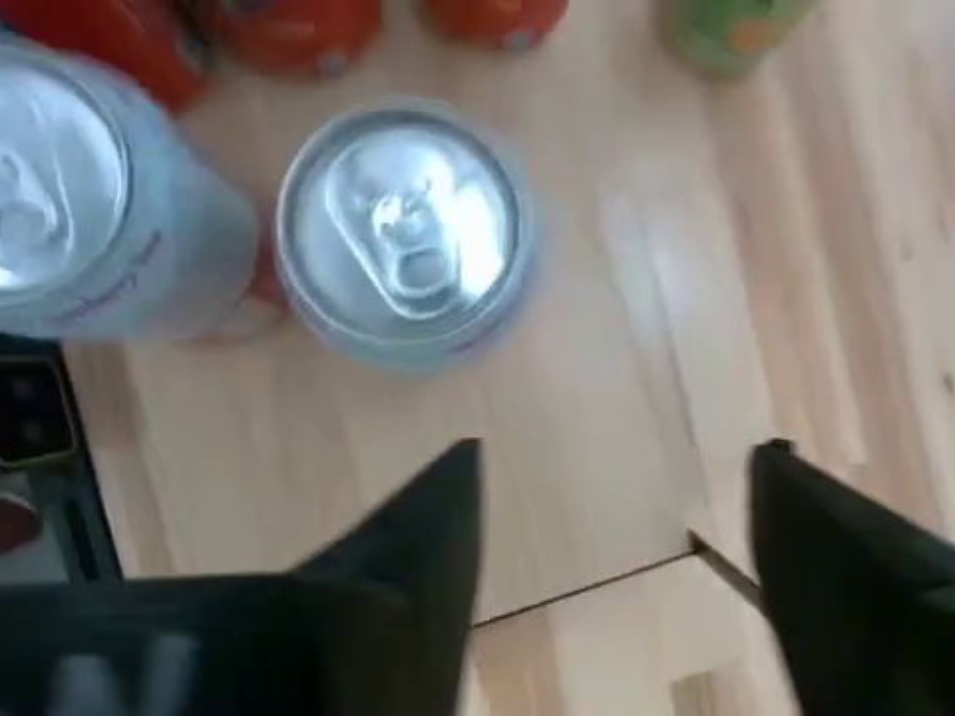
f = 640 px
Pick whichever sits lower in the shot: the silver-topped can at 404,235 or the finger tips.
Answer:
the finger tips
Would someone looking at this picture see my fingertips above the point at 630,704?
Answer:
yes
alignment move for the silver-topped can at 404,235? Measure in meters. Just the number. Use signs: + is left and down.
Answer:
(0.049, -0.029)
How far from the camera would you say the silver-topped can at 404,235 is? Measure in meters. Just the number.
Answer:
0.157
